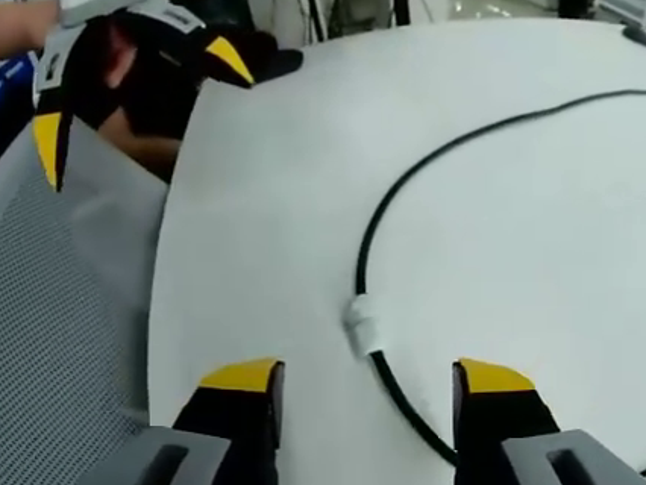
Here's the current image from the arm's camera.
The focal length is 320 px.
What is the true 3D distance from pixel (x=301, y=118) to pixel (x=429, y=191)?
1: 374 millimeters
2: 78 millimeters
3: 171 millimeters
3
Can you see whether pixel (x=583, y=0) or pixel (x=226, y=284) is farther from the camera?
1: pixel (x=583, y=0)
2: pixel (x=226, y=284)
1
Now find how far pixel (x=226, y=284) is from pixel (x=583, y=0).
1: 2362 millimeters
2: 3702 millimeters
2
